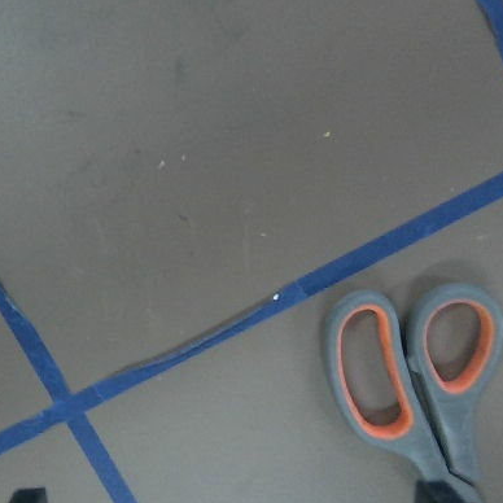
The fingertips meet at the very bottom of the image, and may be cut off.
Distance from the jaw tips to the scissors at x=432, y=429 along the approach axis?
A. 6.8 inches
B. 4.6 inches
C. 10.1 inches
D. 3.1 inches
B
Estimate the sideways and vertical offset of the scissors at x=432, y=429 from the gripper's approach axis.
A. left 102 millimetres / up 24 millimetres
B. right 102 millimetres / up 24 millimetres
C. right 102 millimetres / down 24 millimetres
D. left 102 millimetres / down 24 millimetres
C
